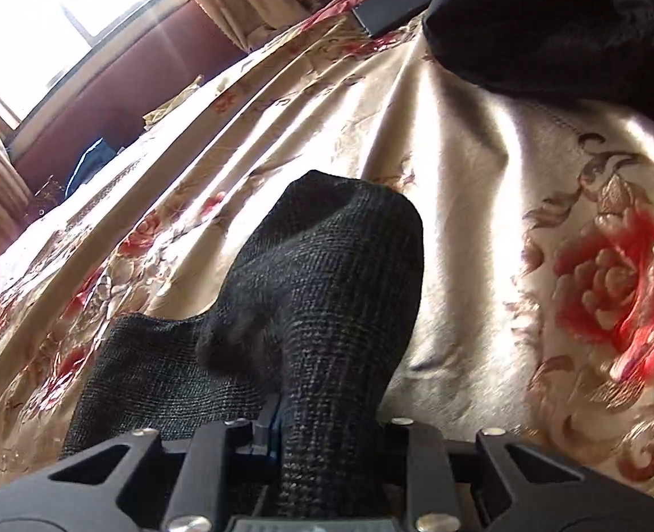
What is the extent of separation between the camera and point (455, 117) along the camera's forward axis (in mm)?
296

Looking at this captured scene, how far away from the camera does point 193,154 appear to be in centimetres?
57.6

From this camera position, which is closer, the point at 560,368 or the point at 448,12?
the point at 560,368

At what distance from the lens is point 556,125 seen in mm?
240

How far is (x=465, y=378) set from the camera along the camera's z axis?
19.5 centimetres

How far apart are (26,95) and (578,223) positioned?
269.2 cm

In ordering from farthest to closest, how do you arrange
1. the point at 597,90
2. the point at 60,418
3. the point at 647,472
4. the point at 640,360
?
the point at 60,418
the point at 597,90
the point at 640,360
the point at 647,472

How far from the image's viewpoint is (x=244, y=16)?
64.86 inches

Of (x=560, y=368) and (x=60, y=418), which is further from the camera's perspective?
(x=60, y=418)

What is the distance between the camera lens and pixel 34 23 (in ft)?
5.427

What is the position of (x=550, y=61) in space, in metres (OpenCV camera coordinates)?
(0.143, -0.133, 0.222)

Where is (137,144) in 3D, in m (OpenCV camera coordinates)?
(-0.484, -0.322, 0.988)

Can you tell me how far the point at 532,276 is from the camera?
0.200m

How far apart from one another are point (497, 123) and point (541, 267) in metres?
0.128

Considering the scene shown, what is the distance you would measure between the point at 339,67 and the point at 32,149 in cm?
208.1

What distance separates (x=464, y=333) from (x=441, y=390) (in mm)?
32

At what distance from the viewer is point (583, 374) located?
0.161 m

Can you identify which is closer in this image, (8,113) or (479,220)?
(479,220)

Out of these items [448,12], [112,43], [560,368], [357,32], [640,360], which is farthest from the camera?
[112,43]

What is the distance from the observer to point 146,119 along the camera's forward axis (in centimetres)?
175.9

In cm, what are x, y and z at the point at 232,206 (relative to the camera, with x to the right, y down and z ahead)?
(-8.6, -5.5, 38.0)

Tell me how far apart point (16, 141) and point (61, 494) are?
2569mm

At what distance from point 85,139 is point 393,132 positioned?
2.045 m
